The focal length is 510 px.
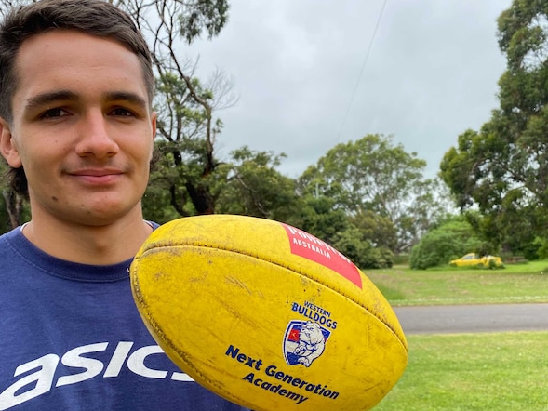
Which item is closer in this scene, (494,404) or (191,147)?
(494,404)

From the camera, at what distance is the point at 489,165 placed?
28.0 meters

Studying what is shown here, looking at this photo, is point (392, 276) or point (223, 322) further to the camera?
point (392, 276)

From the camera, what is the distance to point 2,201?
22373mm

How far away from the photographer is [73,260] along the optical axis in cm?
138

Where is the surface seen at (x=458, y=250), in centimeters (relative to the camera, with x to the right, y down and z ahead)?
(1588, 391, 4594)

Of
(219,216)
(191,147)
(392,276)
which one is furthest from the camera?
(392,276)

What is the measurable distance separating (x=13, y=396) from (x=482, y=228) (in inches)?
1232

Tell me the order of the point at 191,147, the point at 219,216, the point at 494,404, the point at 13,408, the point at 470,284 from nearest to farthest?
1. the point at 13,408
2. the point at 219,216
3. the point at 494,404
4. the point at 191,147
5. the point at 470,284

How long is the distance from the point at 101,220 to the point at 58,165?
187 millimetres

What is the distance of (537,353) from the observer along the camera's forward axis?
24.2 feet

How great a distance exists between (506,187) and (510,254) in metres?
26.5

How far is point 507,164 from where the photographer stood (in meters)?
27.3

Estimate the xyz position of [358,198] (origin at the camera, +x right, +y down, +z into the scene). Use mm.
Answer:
(8957, -757, 55500)

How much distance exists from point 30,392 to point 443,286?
71.2ft

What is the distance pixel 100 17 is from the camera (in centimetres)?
139

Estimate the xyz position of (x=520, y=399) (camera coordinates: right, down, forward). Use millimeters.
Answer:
(2477, 1962, 5434)

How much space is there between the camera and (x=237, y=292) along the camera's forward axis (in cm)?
125

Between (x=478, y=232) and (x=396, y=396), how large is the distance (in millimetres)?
29229

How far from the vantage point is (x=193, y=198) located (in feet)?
62.0

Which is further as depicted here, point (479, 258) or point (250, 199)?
point (479, 258)

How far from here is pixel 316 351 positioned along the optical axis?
4.16 feet

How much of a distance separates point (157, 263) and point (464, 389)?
214 inches
